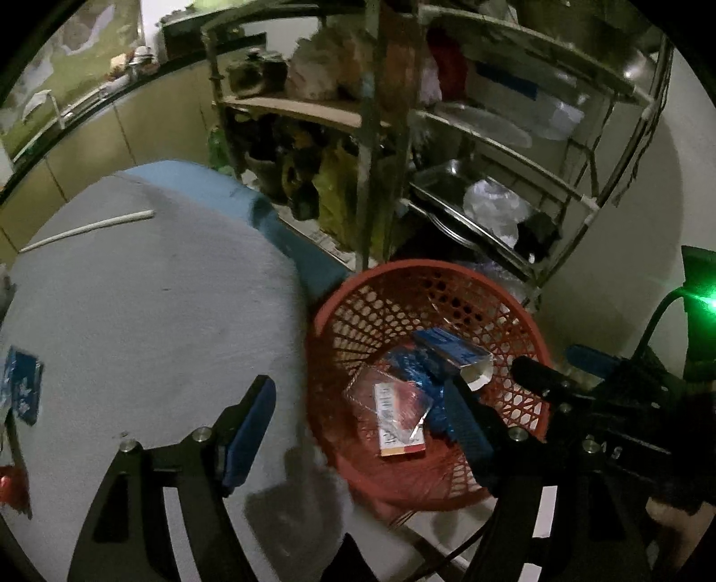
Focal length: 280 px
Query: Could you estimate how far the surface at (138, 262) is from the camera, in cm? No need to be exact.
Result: Roughly 21 cm.
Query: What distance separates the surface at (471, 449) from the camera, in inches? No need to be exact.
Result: I'd estimate 3 in.
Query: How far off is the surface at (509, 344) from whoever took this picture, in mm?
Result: Approximately 270 mm.
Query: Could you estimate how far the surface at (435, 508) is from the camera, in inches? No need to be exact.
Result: It's about 6 in away.
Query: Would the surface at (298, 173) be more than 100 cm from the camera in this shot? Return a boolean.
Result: false
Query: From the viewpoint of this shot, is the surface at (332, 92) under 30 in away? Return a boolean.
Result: true
